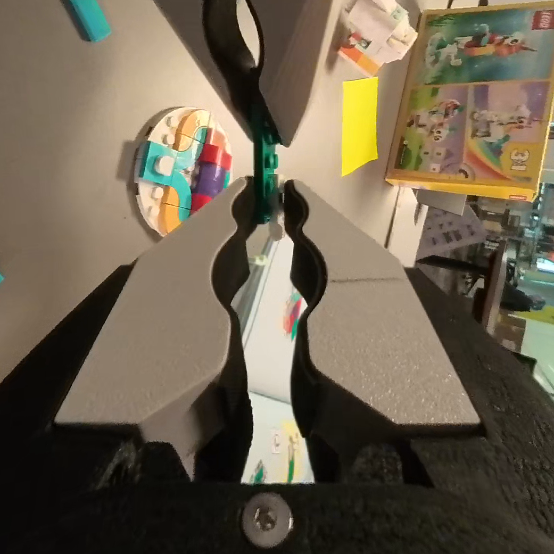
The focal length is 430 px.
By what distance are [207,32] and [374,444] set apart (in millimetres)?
105

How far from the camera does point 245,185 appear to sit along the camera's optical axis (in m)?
0.123

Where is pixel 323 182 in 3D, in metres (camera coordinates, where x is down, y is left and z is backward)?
(-0.078, -0.037, -0.334)

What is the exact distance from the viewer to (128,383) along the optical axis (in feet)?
0.240

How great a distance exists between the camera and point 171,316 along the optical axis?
84 mm

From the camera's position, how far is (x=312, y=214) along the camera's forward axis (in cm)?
11.2

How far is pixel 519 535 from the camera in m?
0.054

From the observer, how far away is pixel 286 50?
103 millimetres

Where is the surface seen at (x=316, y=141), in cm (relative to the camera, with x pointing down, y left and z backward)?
(-10.3, -2.8, -30.5)

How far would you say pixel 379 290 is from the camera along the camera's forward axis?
91 millimetres

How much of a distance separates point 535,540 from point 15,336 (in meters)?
0.155

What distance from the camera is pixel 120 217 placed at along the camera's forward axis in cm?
17.5

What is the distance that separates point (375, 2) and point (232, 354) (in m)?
0.288

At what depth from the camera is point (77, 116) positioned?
147 mm

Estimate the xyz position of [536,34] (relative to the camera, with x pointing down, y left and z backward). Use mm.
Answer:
(-238, -251, -391)
